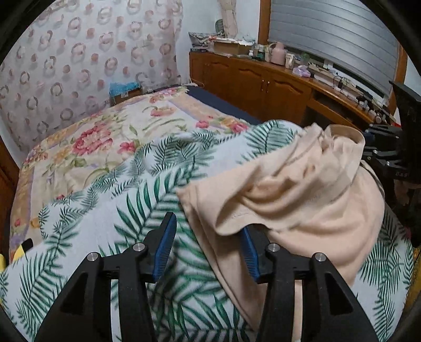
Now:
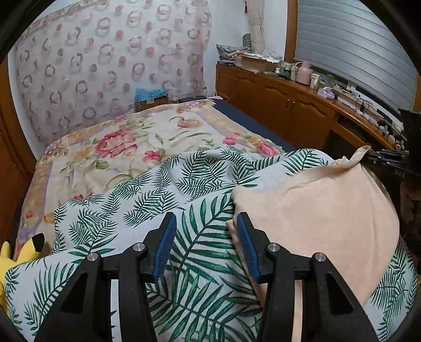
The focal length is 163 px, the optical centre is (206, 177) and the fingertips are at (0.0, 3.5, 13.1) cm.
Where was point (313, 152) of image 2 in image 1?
[280, 123]
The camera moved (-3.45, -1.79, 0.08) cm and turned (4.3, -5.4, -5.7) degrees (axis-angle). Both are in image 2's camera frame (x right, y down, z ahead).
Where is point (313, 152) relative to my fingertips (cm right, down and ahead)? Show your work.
Match in image 1: (280, 123)
Lens distortion: too large to triangulate
Estimated depth ≈ 27.2 cm
Right of the camera ≈ 21.3 cm
Down from the camera ≈ -4.9 cm
Offset = (right, down, depth) − fingertips = (21.3, -4.9, 27.2) − (0.0, 3.5, 13.1) = (21.3, -8.4, 14.1) cm
Between the fingers? no
